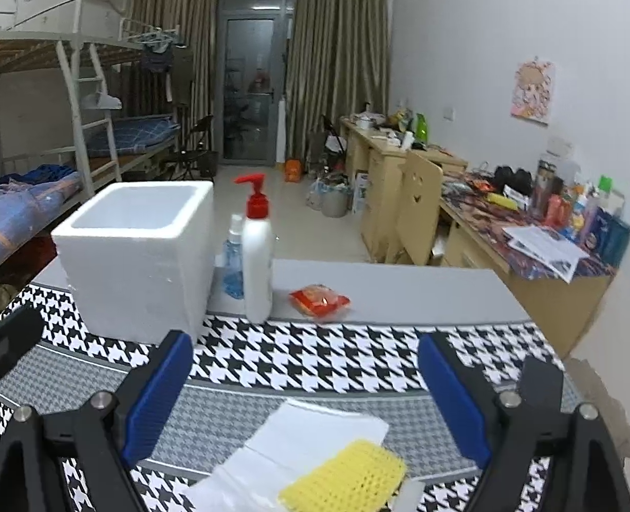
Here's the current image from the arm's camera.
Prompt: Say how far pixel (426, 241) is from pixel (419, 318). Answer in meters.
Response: 0.7

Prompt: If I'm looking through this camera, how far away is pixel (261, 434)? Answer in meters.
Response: 0.3

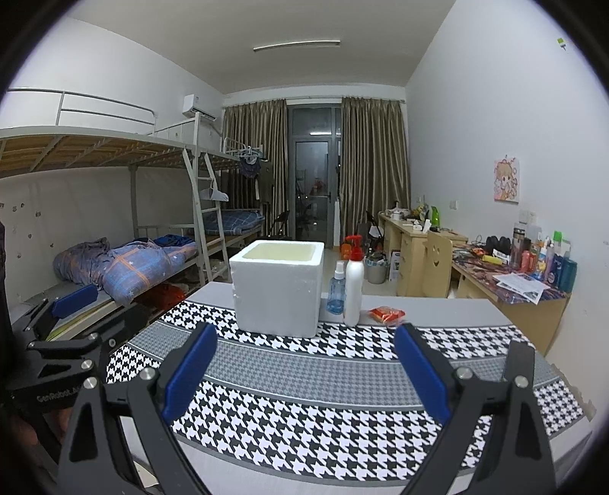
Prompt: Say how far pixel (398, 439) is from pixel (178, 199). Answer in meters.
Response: 3.5

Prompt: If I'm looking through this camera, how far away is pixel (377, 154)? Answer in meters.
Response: 3.5

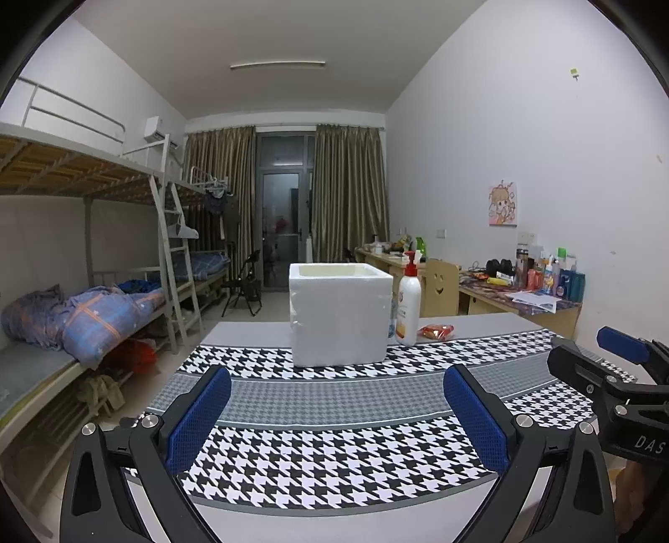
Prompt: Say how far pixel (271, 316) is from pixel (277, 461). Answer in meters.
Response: 2.9

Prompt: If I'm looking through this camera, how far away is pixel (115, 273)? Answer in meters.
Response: 1.7

